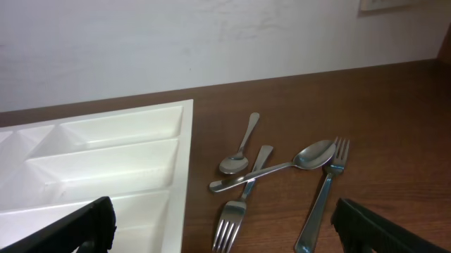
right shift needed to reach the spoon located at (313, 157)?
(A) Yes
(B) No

(A) Yes

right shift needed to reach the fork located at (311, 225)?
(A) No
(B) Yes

(B) Yes

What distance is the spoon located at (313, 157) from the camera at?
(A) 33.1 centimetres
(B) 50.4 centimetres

(A) 33.1 centimetres

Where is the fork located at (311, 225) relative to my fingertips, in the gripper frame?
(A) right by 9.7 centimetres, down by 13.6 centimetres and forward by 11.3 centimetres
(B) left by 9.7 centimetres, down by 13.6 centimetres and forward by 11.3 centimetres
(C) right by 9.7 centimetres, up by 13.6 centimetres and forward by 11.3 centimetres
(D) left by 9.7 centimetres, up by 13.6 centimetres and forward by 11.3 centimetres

(A) right by 9.7 centimetres, down by 13.6 centimetres and forward by 11.3 centimetres

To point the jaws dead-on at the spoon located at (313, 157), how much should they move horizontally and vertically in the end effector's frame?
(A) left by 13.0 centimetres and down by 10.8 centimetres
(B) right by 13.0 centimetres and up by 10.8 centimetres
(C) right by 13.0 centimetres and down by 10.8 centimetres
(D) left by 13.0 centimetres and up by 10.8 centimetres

(C) right by 13.0 centimetres and down by 10.8 centimetres

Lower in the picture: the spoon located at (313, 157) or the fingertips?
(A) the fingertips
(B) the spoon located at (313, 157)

(A) the fingertips

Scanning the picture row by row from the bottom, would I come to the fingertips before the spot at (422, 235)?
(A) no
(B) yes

(A) no

